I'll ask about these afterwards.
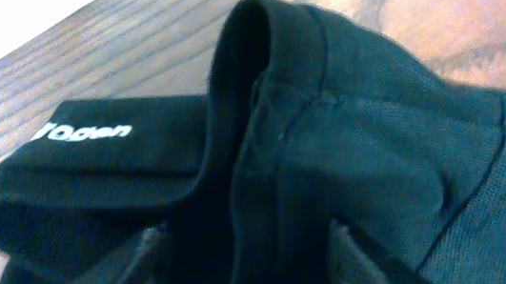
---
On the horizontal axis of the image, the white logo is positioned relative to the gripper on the left.
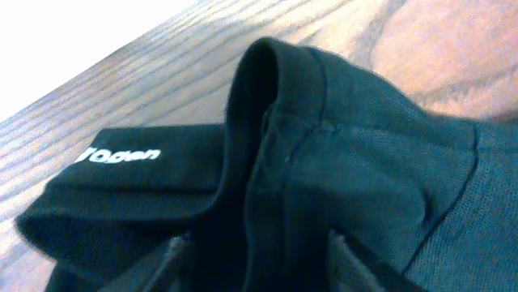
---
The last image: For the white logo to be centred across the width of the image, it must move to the right.
